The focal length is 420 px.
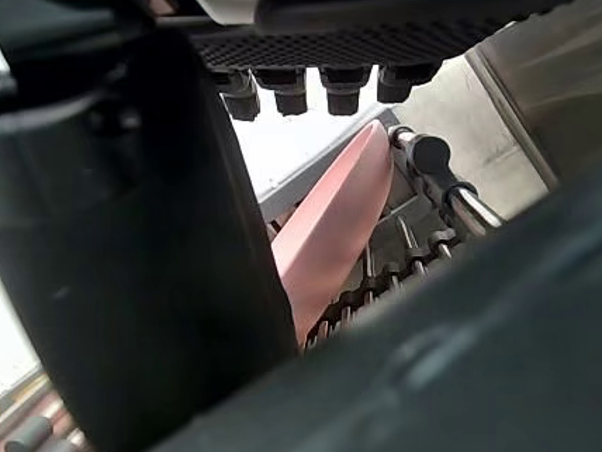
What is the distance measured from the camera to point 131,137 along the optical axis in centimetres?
5.2

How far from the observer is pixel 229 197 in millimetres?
63

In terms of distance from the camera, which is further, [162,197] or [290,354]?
[290,354]

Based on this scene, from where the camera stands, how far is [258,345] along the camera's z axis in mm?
70

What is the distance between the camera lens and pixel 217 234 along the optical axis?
62 millimetres

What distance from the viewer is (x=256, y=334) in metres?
0.070

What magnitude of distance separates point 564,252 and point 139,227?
0.191 feet

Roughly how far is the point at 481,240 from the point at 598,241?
2.9 centimetres

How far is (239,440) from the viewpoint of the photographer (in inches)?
2.20

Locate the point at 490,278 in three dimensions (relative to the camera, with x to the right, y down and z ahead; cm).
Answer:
(2.7, 0.8, 6.0)

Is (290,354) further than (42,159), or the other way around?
(290,354)

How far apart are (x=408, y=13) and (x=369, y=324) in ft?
0.143

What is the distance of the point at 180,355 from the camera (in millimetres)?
63

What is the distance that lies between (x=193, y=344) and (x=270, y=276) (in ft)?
0.057

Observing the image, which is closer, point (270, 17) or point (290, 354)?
point (270, 17)

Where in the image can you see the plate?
[336, 214]

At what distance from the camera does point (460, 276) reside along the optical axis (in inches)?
2.49

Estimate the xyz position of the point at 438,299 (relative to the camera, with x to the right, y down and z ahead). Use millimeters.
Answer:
(20, 11, 61)
